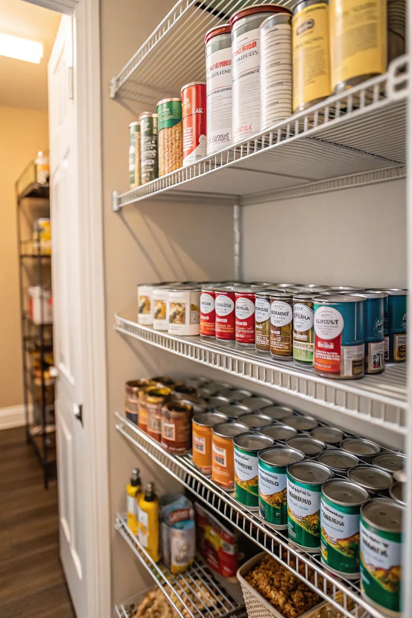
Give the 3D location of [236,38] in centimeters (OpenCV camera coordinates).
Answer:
(6, -50, 77)

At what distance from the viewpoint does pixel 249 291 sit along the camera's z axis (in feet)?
3.02

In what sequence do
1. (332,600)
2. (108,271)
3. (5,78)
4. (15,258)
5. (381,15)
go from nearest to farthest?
(381,15)
(332,600)
(108,271)
(5,78)
(15,258)

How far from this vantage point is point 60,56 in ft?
5.12

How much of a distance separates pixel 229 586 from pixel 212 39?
1.50m

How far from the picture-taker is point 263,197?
140 centimetres

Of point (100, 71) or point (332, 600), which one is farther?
point (100, 71)

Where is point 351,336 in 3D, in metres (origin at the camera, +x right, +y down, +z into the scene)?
(0.23, 0.04, 0.65)

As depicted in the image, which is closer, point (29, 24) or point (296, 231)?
point (296, 231)

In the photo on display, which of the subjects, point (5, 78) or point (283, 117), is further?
point (5, 78)

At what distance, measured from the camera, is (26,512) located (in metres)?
2.37

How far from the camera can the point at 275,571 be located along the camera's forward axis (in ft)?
3.40

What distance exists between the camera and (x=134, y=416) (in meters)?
1.37

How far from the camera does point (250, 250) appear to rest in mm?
1546

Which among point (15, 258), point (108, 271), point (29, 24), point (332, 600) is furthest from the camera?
point (15, 258)

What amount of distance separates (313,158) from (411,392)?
1.80 ft

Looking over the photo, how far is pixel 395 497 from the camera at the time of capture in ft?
2.25

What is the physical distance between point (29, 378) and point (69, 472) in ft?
6.73

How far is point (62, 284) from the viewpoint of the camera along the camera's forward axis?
1.74 meters

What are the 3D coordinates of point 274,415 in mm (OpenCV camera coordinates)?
(194, 301, 1180)

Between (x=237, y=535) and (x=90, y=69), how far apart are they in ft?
5.07

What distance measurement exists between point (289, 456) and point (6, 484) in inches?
95.2

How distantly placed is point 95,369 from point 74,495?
2.04 ft
